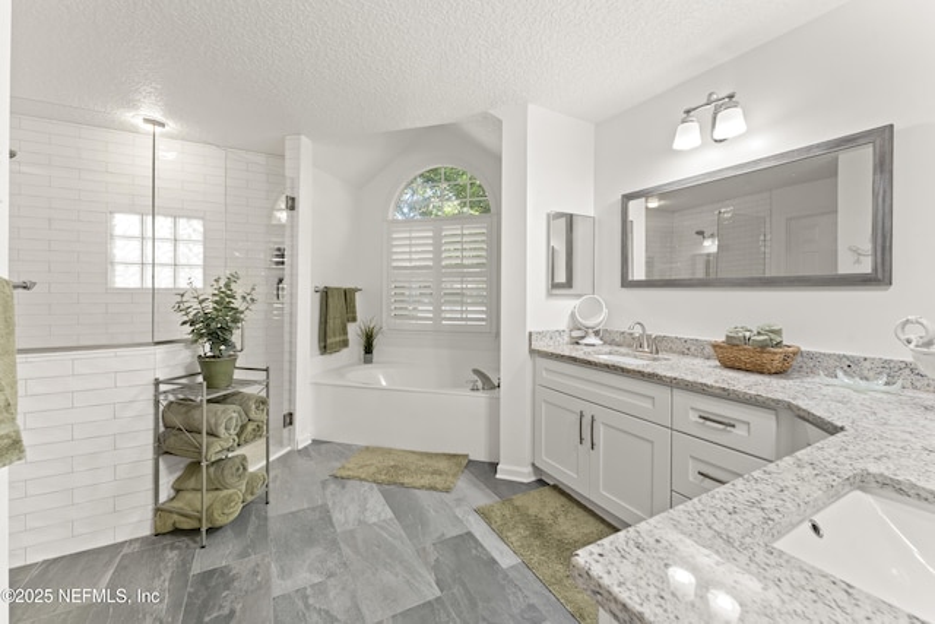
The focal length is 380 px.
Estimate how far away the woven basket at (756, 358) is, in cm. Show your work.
Edge pixels: (712, 349), (799, 354)
Actual size ≈ 37.4 cm
Size in pixels = sqrt((799 - 712)^2 + (354 - 349)^2) = 87 px
Distance from the camera = focal length * actual size / size in pixels = 380 * 37.4 / 87 = 163.4 cm
